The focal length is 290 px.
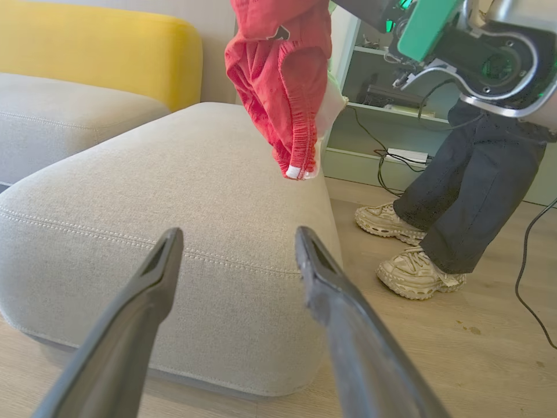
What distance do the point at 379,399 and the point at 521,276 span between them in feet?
4.650

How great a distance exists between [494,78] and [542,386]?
34.96 inches

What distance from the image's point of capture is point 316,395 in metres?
0.581

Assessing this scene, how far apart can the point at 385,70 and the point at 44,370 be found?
1.662m

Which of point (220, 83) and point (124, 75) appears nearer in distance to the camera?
point (124, 75)

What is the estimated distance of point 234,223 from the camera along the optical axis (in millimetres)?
401

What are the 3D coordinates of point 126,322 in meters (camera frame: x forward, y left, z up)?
(0.066, 0.037, -0.028)

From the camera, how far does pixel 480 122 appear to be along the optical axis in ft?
2.597

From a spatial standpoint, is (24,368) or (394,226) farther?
(394,226)

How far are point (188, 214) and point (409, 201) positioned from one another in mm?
915

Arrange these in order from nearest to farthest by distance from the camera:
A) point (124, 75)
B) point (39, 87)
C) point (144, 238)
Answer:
point (144, 238)
point (39, 87)
point (124, 75)

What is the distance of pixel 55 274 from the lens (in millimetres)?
365

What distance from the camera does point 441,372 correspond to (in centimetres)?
69.6

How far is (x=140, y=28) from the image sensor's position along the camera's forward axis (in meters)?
1.058

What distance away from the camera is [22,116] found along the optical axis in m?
0.702

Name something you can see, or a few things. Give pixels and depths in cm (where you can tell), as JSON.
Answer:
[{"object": "yellow backrest", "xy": [82, 53], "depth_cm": 109.4}, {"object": "black cable", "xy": [520, 276]}, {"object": "seat", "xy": [168, 175], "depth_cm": 46.6}, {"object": "red garment", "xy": [285, 86]}]

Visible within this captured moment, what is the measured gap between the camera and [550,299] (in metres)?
1.041

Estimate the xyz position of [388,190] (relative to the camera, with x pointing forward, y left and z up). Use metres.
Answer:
(1.613, -0.592, 0.105)
